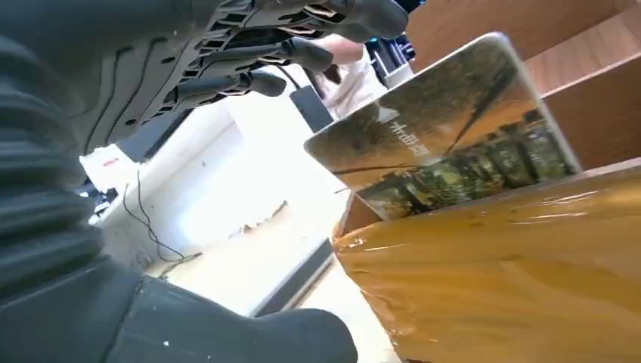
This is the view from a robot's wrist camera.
The depth of the spot at pixel (264,308) is 21.6 cm.
